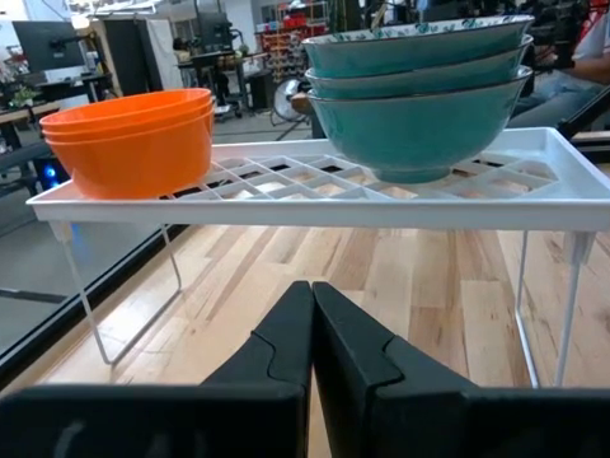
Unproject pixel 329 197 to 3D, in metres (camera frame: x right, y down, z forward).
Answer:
(0.013, -0.017, 0.224)

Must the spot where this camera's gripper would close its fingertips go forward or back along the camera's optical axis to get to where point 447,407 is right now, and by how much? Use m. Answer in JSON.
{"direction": "back", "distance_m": 0.068}

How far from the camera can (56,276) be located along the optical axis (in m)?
2.355

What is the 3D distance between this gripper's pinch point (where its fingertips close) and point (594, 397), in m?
0.076

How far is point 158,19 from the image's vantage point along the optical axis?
4573 millimetres

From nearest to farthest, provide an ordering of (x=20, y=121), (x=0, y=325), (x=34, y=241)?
(x=0, y=325) < (x=34, y=241) < (x=20, y=121)

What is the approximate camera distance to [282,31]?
4.525 metres

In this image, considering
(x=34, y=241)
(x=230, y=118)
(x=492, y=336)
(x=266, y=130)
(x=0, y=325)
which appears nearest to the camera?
(x=492, y=336)

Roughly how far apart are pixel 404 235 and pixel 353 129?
296 mm

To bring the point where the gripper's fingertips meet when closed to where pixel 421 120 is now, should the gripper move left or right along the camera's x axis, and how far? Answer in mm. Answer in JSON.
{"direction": "right", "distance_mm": 54}

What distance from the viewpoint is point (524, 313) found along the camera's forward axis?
1.154 ft

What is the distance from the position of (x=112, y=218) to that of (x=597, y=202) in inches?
10.26

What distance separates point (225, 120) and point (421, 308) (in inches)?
188.51

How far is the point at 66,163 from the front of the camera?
10.02 inches

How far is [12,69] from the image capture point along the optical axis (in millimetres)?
3214

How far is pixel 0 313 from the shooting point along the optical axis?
205.5 centimetres

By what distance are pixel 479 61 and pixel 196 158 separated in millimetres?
176

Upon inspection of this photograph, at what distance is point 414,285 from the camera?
40.3 centimetres

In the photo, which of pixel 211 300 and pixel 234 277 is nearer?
pixel 211 300

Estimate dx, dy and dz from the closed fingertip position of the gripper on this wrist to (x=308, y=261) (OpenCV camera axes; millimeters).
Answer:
(0, 16, 359)

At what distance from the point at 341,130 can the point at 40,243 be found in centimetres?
325.7

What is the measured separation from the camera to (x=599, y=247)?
431mm

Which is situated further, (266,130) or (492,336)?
(266,130)

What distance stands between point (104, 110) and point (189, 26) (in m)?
4.912

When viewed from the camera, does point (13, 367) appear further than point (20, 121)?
No

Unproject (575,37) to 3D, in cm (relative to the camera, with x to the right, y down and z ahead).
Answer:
(90.5, -64.3, 143.8)

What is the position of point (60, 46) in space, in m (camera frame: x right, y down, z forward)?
(-2.061, -1.537, 3.326)
